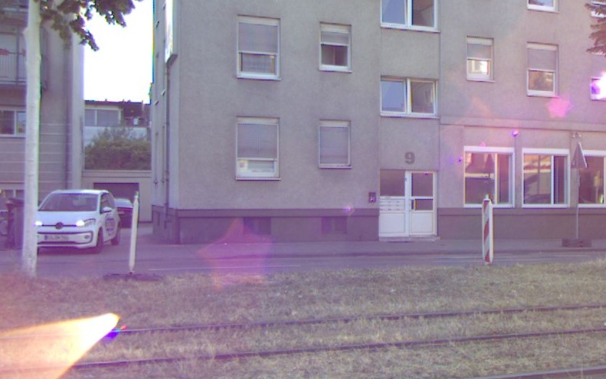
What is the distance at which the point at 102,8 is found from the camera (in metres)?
11.3

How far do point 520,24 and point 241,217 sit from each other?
10724 millimetres

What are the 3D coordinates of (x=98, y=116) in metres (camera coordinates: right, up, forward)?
(-21.24, 7.41, 82.87)

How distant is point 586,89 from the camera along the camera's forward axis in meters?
24.5

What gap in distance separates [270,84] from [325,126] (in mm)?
1987

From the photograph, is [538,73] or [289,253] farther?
[538,73]

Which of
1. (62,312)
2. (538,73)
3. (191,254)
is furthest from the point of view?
(538,73)

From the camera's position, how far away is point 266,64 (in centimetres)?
2162

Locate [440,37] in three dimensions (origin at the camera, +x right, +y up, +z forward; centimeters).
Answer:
(427, 450, 2286)

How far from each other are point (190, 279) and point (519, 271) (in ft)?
16.2

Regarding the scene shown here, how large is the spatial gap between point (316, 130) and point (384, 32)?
3.59 metres

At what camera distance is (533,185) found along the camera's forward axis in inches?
1307

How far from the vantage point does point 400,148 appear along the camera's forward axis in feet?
74.1

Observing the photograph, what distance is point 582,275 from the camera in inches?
443

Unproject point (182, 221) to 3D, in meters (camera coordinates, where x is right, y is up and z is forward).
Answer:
(-3.17, -0.83, 20.90)

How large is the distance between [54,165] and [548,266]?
26.4 m

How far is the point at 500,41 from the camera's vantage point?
2346 cm

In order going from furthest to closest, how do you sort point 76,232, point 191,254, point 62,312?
point 76,232
point 191,254
point 62,312

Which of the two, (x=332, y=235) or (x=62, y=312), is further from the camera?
(x=332, y=235)

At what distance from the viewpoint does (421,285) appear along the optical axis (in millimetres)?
10274

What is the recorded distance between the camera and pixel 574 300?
9374 millimetres

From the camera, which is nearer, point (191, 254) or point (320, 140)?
point (191, 254)

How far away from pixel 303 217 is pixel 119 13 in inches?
447
